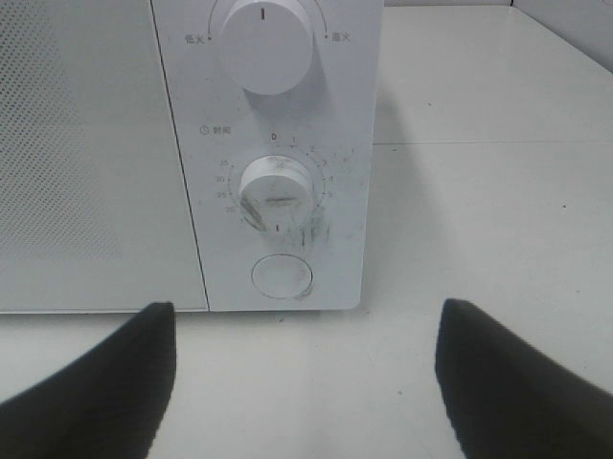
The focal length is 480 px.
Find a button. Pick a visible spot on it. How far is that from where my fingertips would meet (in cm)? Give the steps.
Where the fingertips would meet: pixel (306, 335), depth ≈ 12.0 cm
Button: pixel (282, 277), depth ≈ 28.0 cm
Ahead = object depth − fingertip depth = 28.0 − 12.0 = 16.0 cm
Right of the fingertips ≈ -1.4 cm
Down from the fingertips ≈ 0.8 cm
Total distance = √(ahead² + right² + down²) = √(16.0² + (-1.4)² + 0.8²) = 16.1 cm
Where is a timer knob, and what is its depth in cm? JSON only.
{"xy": [278, 191], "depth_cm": 22.6}
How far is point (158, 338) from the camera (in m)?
0.10
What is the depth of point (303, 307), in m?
0.29
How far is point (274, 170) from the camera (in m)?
0.22
